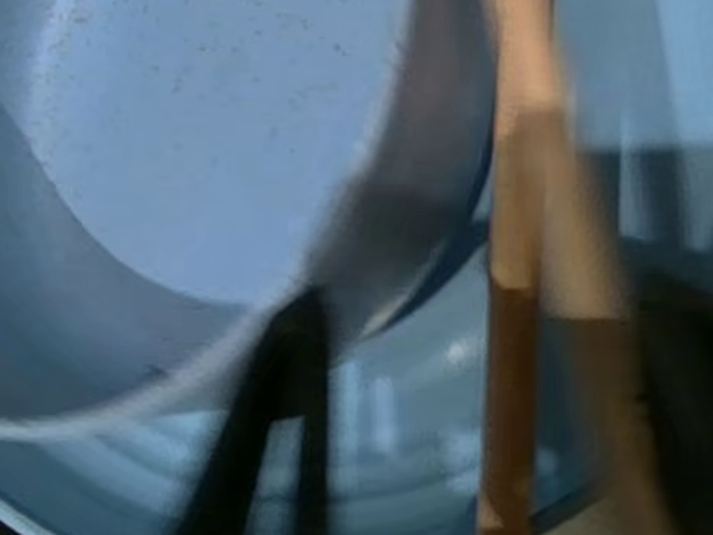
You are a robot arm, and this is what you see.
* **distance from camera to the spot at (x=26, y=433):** 15.4 centimeters
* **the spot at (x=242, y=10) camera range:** 20.1 centimeters
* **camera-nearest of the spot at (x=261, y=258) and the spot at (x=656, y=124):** The spot at (x=656, y=124)
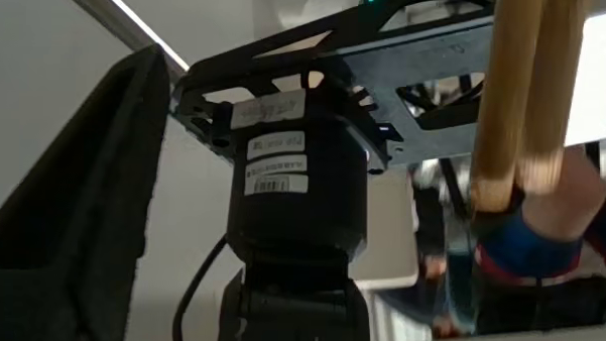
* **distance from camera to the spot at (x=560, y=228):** 125.2 centimeters
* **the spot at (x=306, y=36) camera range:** 36.0 centimeters
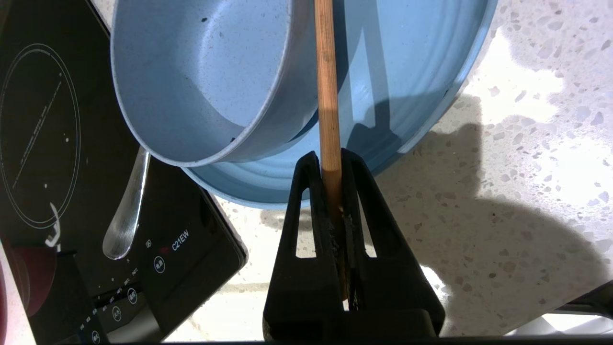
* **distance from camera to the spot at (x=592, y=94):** 11.6 centimeters
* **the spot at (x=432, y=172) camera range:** 14.6 centimeters
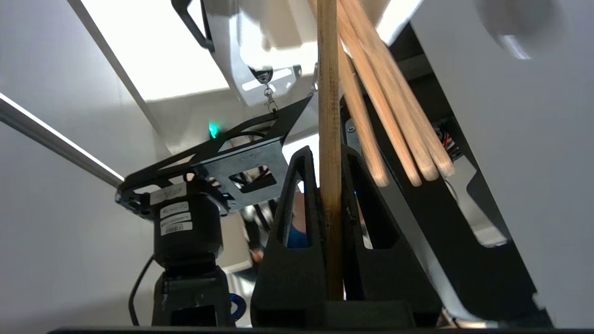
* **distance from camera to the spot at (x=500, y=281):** 23.8 centimeters
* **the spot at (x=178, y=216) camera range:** 36.2 centimeters
